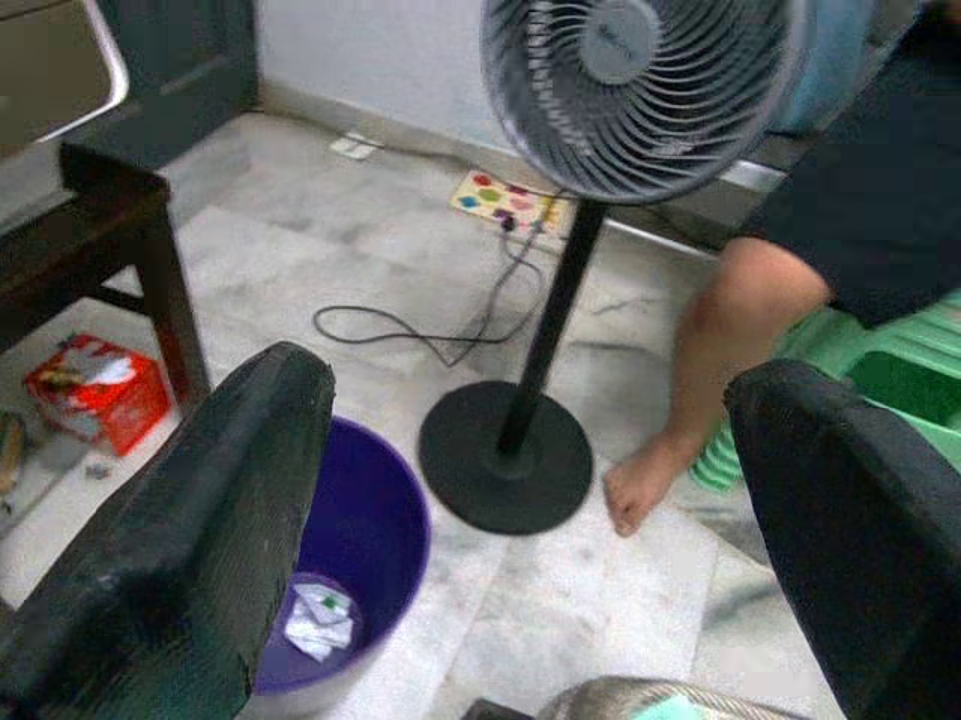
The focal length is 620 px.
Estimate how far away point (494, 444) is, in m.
1.00
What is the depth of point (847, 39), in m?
1.07
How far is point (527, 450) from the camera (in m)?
1.00
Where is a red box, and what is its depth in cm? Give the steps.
Location: (99, 390)
Edge pixels: (60, 350), (143, 433)
Apparent size = √((143 - 60)² + (433 - 350)²) = 117 px
Physical size ≈ 15.9 cm
Distance = focal length · physical size / apparent size = 620 · 15.9 / 117 = 84.3 cm
